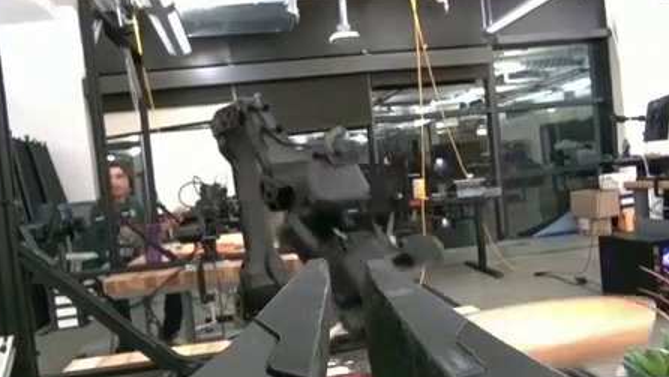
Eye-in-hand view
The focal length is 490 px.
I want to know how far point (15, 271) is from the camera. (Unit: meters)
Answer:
0.69 meters
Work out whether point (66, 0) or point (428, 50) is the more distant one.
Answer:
Point (428, 50)
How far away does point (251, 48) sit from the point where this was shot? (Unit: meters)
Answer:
4.85 meters
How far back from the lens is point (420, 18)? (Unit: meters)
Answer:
5.14 meters
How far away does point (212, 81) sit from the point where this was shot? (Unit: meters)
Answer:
4.80 meters
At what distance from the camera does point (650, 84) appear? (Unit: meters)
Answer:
4.89 meters
